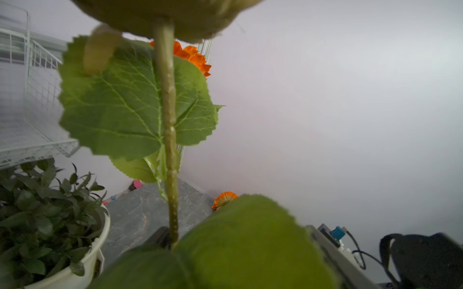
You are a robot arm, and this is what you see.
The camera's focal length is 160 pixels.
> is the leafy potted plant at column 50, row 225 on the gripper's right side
no
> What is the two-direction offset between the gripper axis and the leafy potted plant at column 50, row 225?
It's 0.237 metres left and 0.097 metres down.
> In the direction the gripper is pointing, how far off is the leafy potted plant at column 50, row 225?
Something like 0.080 metres.
